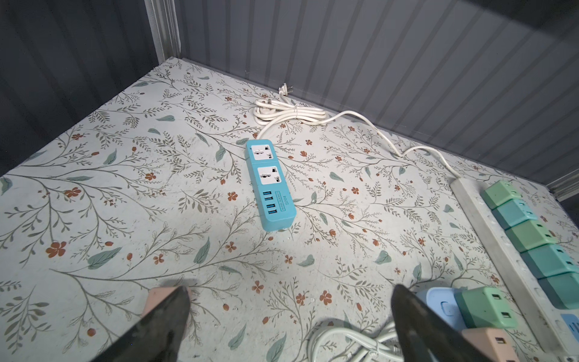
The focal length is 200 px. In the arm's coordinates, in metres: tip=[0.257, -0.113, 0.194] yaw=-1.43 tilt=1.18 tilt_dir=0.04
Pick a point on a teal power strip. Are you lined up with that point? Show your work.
Teal power strip: at (276, 206)
Going straight down, the gripper lands at: (249, 338)
Offset right in the picture: about 0.018 m
Offset up in the picture: about 0.148 m
Picture right, in the arm's axes = (cos(yaw), sin(yaw)) = (cos(-1.43), sin(-1.43)) = (0.140, -0.990)
Picture up, in the arm's axes = (-sin(yaw), cos(yaw)) = (0.990, 0.140)
Move = offset right * picture right + offset up * picture up = 0.018 * (0.140, -0.990) + 0.148 * (0.990, 0.140) = (0.149, 0.003) m
New position = tip + move = (0.257, -0.113) + (0.149, 0.003) = (0.406, -0.110) m
Length of the move = sqrt(0.149^2 + 0.003^2) = 0.149 m
Lined up (within 0.02 m)? 0.149 >= 0.02, so no
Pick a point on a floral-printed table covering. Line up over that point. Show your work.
Floral-printed table covering: at (127, 206)
Going straight down, the gripper lands at: (249, 338)
Offset right in the picture: about -0.187 m
Offset up in the picture: about 0.137 m
Picture right, in the arm's axes = (cos(yaw), sin(yaw)) = (cos(-1.43), sin(-1.43)) = (0.140, -0.990)
Picture up, in the arm's axes = (-sin(yaw), cos(yaw)) = (0.990, 0.140)
Move = offset right * picture right + offset up * picture up = -0.187 * (0.140, -0.990) + 0.137 * (0.990, 0.140) = (0.109, 0.204) m
New position = tip + move = (0.257, -0.113) + (0.109, 0.204) = (0.366, 0.091) m
Length of the move = sqrt(0.109^2 + 0.204^2) = 0.231 m
Lined up before moving (within 0.02 m)? 0.231 >= 0.02, so no
